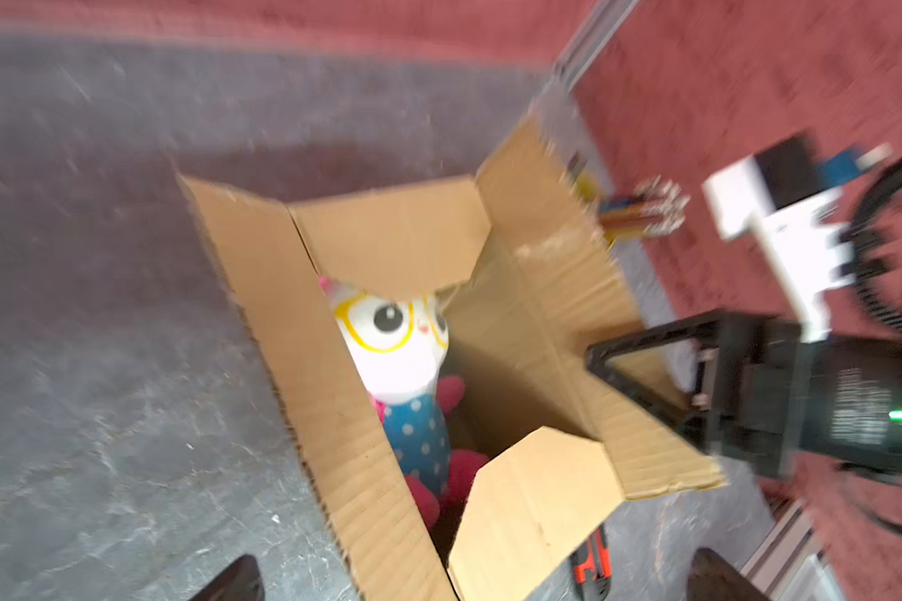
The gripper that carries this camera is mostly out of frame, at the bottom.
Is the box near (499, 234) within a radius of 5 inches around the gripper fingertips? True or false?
False.
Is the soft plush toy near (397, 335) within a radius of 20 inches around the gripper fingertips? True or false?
True.
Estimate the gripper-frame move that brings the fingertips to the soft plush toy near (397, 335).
Left: 1.9 inches; down: 1.8 inches; forward: 7.8 inches.
